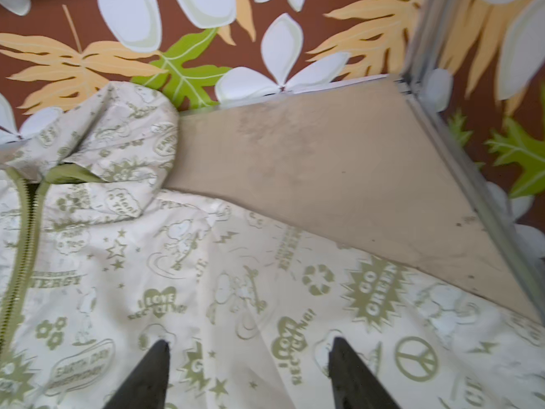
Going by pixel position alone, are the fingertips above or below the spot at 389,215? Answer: Below
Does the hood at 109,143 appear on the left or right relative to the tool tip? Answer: left
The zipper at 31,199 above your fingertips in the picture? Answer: Yep
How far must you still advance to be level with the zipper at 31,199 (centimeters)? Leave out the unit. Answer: 26.5
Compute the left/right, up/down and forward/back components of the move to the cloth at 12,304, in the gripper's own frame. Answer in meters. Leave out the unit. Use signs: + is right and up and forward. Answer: -0.272, -0.160, 0.170
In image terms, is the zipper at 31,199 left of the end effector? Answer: Yep
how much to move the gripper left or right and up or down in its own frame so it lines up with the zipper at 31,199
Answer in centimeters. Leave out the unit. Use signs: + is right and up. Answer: -28.9, -8.2
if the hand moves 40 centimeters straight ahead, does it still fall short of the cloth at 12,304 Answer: Nope
